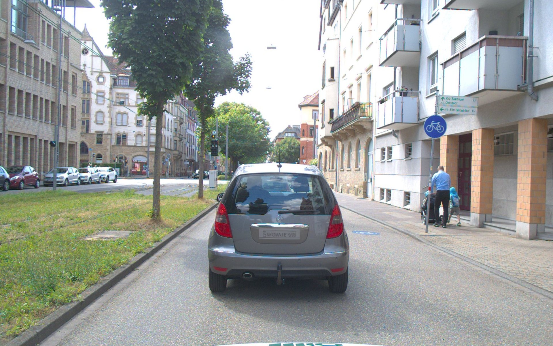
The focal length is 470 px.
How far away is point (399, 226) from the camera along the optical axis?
1399cm

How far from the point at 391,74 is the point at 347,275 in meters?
19.7

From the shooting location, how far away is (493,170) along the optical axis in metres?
13.8

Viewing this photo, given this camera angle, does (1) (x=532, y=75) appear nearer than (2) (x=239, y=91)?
Yes

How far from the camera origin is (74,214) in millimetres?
14639

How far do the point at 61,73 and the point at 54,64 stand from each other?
1.78 meters

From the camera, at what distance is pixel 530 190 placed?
11.3m

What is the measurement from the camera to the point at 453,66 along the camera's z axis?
44.0 ft

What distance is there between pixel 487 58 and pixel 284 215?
331 inches

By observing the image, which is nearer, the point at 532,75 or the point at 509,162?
the point at 532,75

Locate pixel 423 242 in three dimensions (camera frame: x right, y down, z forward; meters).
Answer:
(3.34, 1.62, 10.88)

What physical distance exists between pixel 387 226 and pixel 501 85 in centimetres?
497

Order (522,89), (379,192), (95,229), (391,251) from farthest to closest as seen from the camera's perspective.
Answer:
(379,192), (522,89), (95,229), (391,251)

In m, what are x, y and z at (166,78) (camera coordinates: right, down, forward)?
(-2.90, -2.22, 11.80)

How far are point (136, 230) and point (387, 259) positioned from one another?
5696 millimetres

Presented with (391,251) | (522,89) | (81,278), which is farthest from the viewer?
(522,89)

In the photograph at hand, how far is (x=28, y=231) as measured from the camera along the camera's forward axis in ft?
33.8

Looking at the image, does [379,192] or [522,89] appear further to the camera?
[379,192]

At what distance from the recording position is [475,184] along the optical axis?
46.6ft

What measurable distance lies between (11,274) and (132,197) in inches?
721

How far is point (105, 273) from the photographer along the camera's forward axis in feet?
21.1

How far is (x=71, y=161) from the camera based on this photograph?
161 feet

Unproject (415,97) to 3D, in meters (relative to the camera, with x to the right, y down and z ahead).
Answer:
(5.56, -2.86, 19.21)
